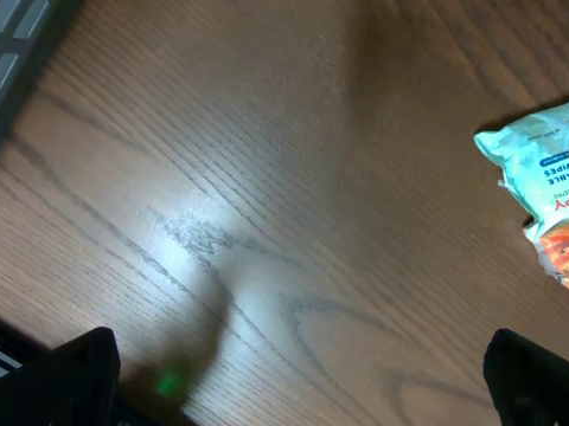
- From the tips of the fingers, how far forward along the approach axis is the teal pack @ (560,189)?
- about 15.4 cm
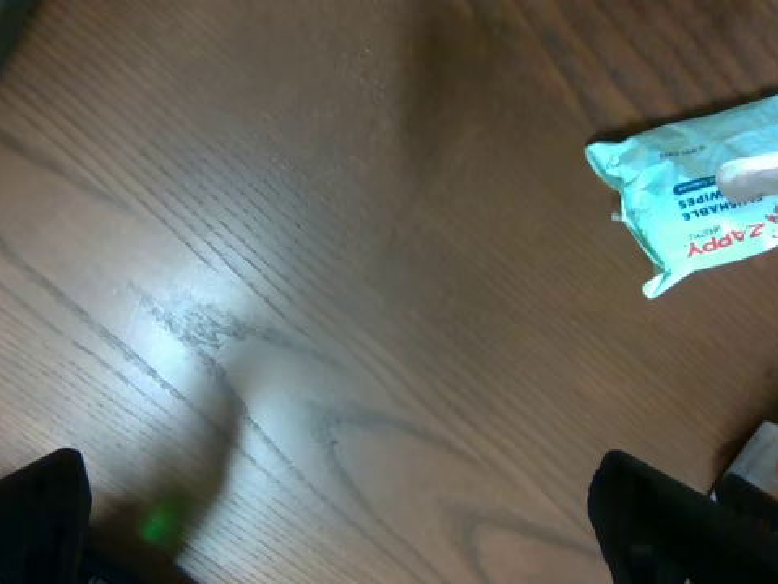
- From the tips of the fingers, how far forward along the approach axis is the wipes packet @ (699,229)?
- about 15.5 cm
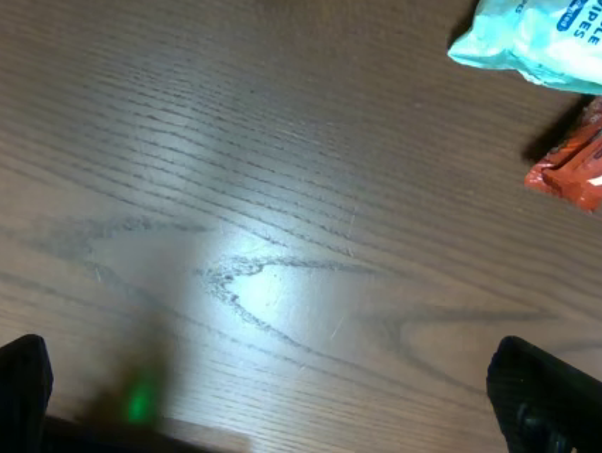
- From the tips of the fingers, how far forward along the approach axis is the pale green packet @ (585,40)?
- about 12.3 cm
